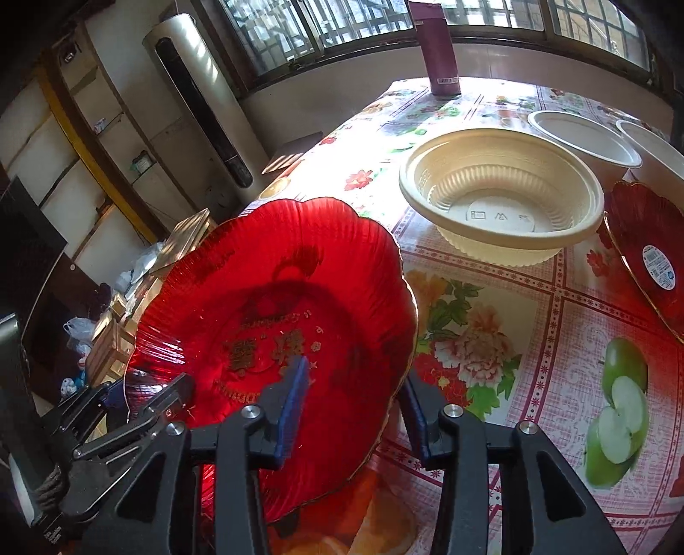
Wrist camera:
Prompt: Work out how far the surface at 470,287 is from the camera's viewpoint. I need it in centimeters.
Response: about 14.7 cm

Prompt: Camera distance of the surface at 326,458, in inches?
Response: about 4.3 in

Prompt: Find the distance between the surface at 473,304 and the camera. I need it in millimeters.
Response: about 140 mm

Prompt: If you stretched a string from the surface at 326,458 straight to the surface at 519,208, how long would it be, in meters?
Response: about 0.213 m

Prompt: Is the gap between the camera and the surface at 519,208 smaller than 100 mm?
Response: no

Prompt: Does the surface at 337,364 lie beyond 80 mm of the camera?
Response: yes

